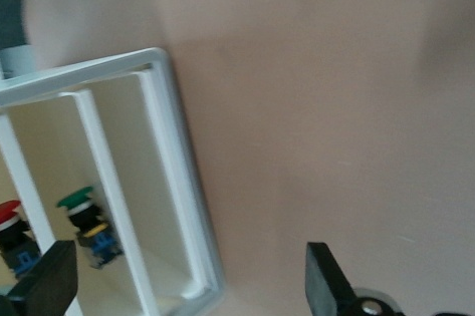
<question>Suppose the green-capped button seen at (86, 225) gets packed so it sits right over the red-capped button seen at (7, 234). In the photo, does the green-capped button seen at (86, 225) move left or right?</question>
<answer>left</answer>
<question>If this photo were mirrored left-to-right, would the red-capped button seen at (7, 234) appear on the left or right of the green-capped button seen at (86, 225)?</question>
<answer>right</answer>
